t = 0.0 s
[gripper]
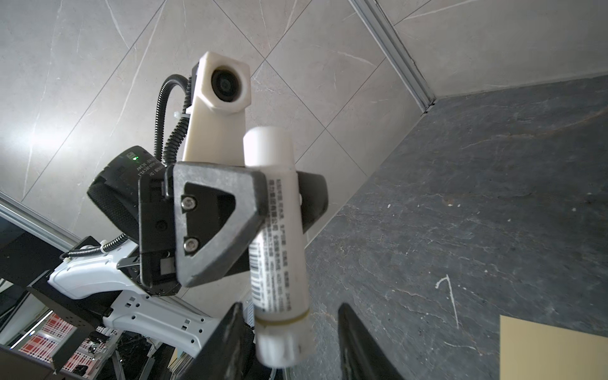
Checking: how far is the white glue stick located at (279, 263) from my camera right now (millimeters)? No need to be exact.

85

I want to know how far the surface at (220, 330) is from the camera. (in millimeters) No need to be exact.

76

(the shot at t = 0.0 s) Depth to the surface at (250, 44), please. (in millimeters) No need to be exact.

588

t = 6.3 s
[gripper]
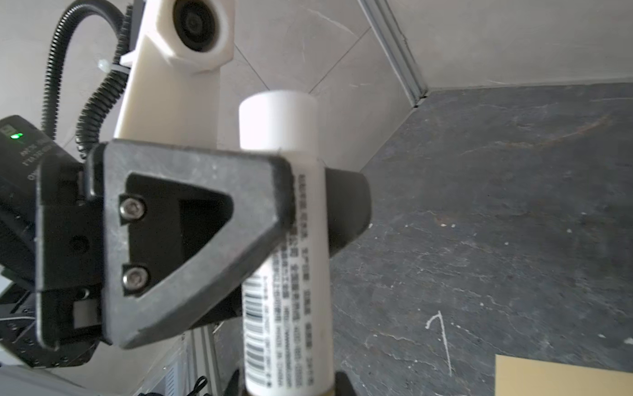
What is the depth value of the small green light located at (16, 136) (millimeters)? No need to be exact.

149

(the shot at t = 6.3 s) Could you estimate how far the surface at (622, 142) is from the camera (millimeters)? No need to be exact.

383

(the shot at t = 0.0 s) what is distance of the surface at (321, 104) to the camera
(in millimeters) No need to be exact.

651

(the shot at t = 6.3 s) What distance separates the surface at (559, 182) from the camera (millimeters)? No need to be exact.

396

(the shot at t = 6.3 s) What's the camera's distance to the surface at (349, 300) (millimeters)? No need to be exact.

470

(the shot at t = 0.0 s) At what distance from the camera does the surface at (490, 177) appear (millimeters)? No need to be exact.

358

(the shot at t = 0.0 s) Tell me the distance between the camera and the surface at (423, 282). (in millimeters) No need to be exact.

337

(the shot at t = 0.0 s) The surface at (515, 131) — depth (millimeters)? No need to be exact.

377

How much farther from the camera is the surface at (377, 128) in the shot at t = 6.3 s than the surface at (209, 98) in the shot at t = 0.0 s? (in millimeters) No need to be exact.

640

